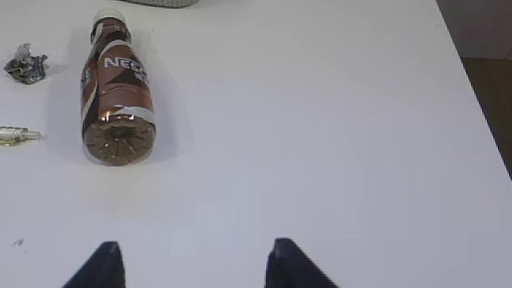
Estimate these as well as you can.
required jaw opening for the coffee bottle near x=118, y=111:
0.053 m.
